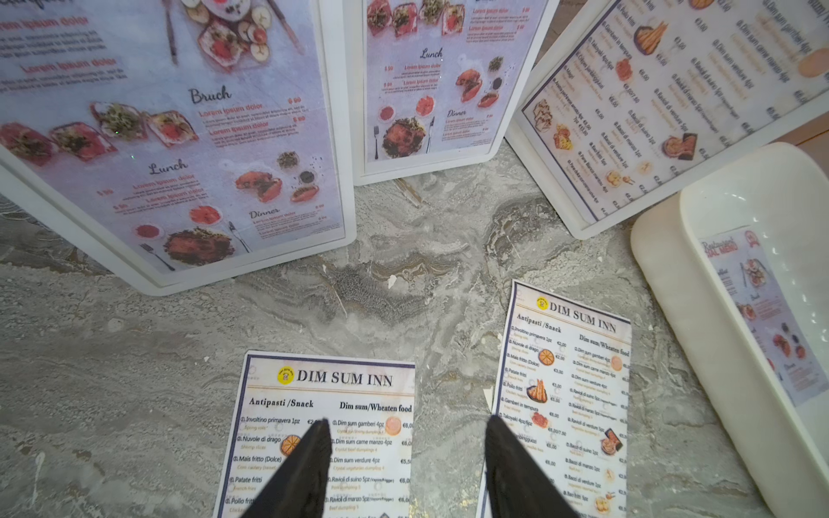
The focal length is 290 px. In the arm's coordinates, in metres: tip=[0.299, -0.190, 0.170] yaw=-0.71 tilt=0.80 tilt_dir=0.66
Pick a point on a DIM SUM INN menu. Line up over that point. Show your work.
DIM SUM INN menu: at (559, 403)
Going straight down, the gripper lands at: (369, 389)
Offset right in the image ~ 0.178 m
Offset up in the image ~ -0.015 m
Image right, in the arm's axes = (cos(yaw), sin(yaw)) = (cos(-0.71), sin(-0.71)) = (0.758, -0.652)
Image up, in the arm's axes = (-sin(yaw), cos(yaw)) = (0.652, 0.758)
Move = offset right * image right + offset up * image up = 0.178 * (0.758, -0.652) + (-0.015) * (0.652, 0.758) = (0.125, -0.127) m
New position = tip + move = (0.299, -0.190) + (0.125, -0.127) = (0.424, -0.317) m
Length of the move = sqrt(0.125**2 + (-0.127)**2) = 0.178 m
Lined up to begin with (within 0.02 m)? 0.178 >= 0.02, so no
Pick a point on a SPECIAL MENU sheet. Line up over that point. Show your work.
SPECIAL MENU sheet: at (680, 74)
Going straight down, the gripper lands at: (369, 389)
Offset right in the image ~ 0.215 m
Offset up in the image ~ 0.214 m
Image right, in the arm's axes = (cos(yaw), sin(yaw)) = (cos(-0.71), sin(-0.71)) = (0.758, -0.652)
Image up, in the arm's axes = (-sin(yaw), cos(yaw)) = (0.652, 0.758)
Move = offset right * image right + offset up * image up = 0.215 * (0.758, -0.652) + 0.214 * (0.652, 0.758) = (0.302, 0.022) m
New position = tip + move = (0.299, -0.190) + (0.302, 0.022) = (0.601, -0.168) m
Length of the move = sqrt(0.302**2 + 0.022**2) = 0.303 m
Lined up to begin with (within 0.02 m)? 0.303 >= 0.02, so no
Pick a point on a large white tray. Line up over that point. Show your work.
Large white tray: at (729, 365)
Going straight down, the gripper lands at: (369, 389)
Offset right in the image ~ 0.323 m
Offset up in the image ~ 0.017 m
Image right, in the arm's axes = (cos(yaw), sin(yaw)) = (cos(-0.71), sin(-0.71)) = (0.758, -0.652)
Image up, in the arm's axes = (-sin(yaw), cos(yaw)) = (0.652, 0.758)
Move = offset right * image right + offset up * image up = 0.323 * (0.758, -0.652) + 0.017 * (0.652, 0.758) = (0.256, -0.198) m
New position = tip + move = (0.299, -0.190) + (0.256, -0.198) = (0.555, -0.388) m
Length of the move = sqrt(0.256**2 + (-0.198)**2) = 0.324 m
Lined up to begin with (within 0.02 m)? 0.324 >= 0.02, so no
